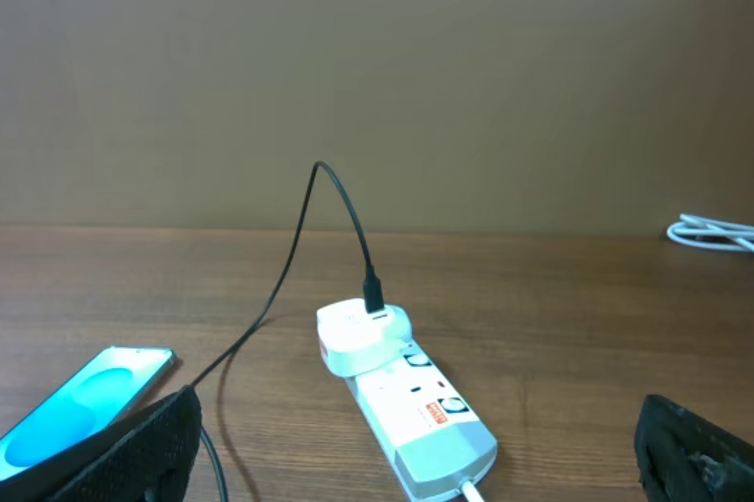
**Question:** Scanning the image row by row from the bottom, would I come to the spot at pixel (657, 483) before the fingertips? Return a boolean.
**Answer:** True.

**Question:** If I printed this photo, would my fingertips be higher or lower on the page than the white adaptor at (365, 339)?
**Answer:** The fingertips are lower in the photo.

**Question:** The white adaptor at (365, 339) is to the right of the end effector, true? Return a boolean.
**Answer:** false

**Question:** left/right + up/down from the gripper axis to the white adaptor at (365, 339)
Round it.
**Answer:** Go 0.04 meters left and 0.13 meters down.

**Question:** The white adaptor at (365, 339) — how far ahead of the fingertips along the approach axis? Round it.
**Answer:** Roughly 0.20 meters ahead of the tips.

